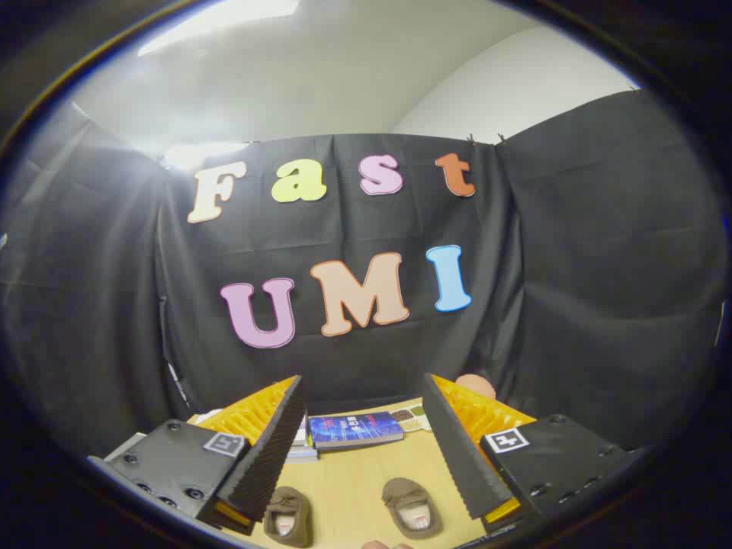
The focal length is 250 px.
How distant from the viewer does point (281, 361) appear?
0.918m

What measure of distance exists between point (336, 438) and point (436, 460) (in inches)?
11.04

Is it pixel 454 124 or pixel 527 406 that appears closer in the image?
pixel 527 406

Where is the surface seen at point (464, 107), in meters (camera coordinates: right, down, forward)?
(0.643, -1.291, 1.202)

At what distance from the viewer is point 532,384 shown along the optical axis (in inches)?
35.13

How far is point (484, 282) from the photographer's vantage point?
40.12 inches

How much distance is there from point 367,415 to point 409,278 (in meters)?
0.621

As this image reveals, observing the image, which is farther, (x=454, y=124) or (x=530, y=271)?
(x=454, y=124)

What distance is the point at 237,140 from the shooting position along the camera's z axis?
1.201m

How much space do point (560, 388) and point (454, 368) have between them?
53.4cm

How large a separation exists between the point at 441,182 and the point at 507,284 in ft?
2.050

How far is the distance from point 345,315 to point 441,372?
511 mm

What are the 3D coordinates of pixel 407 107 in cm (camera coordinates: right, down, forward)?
(35.0, -168.1, 170.2)

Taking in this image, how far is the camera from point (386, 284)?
0.988m

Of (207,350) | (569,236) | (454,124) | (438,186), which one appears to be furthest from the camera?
(454,124)

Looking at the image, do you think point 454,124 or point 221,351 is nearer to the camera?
point 221,351

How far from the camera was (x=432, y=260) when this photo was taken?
1022 millimetres

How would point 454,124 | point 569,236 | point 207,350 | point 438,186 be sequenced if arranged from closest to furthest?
point 569,236 < point 207,350 < point 438,186 < point 454,124

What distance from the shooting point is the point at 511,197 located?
1.043 meters

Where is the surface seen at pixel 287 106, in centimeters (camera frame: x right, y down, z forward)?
(-56.5, -137.8, 132.1)

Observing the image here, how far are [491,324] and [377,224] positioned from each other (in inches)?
28.42

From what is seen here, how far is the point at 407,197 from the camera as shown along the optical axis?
1.037 metres

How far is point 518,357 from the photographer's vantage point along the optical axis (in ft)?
3.300
